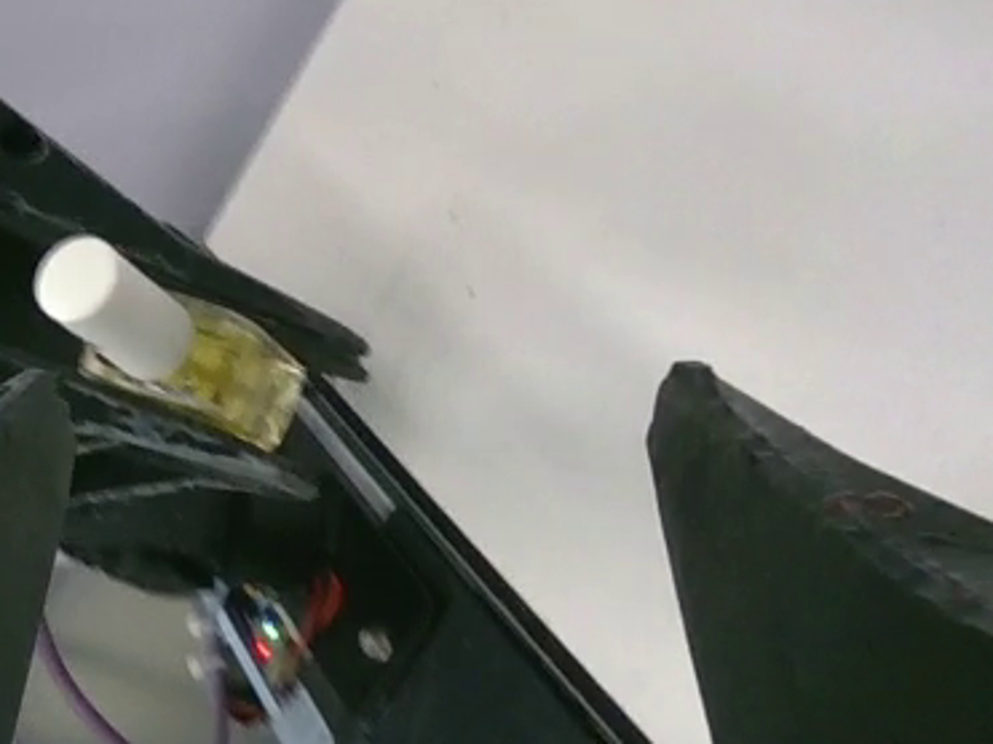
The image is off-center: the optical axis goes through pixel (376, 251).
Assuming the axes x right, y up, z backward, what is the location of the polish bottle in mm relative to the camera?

-37, -18, -209

